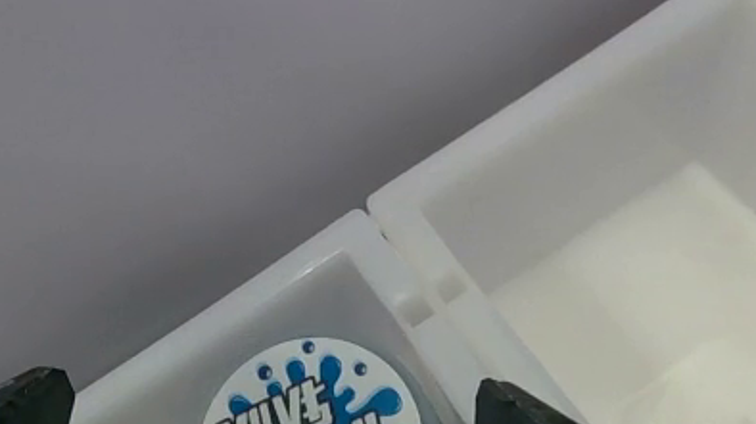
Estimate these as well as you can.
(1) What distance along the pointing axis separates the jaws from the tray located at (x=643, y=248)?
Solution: Around 3.8in forward.
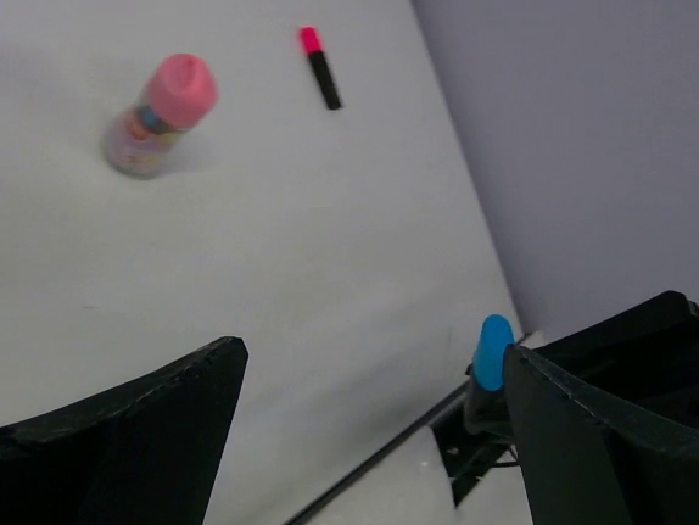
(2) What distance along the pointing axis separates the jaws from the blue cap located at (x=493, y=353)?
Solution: Around 1.9in forward.
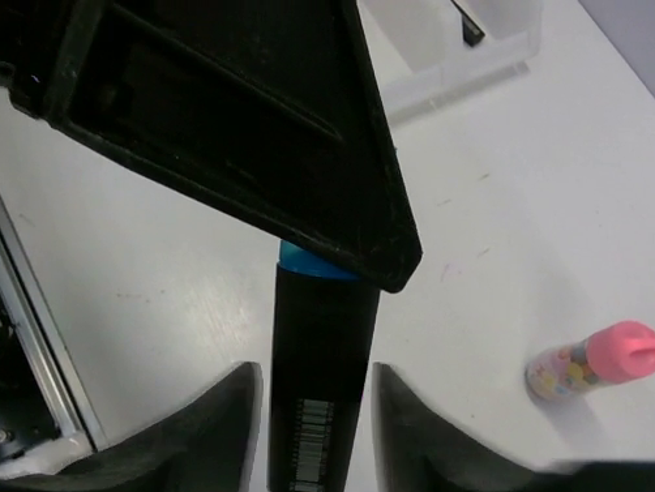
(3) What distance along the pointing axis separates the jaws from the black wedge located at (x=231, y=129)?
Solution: Around 0.9in forward.
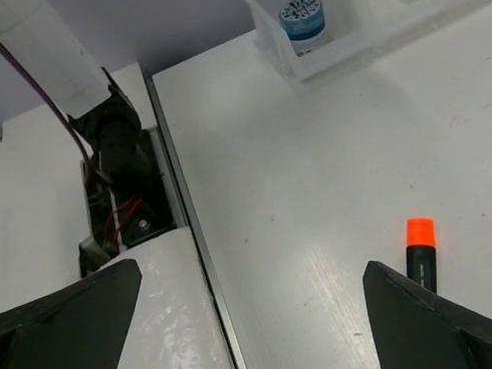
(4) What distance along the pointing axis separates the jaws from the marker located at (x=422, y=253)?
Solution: Around 5.4in forward.
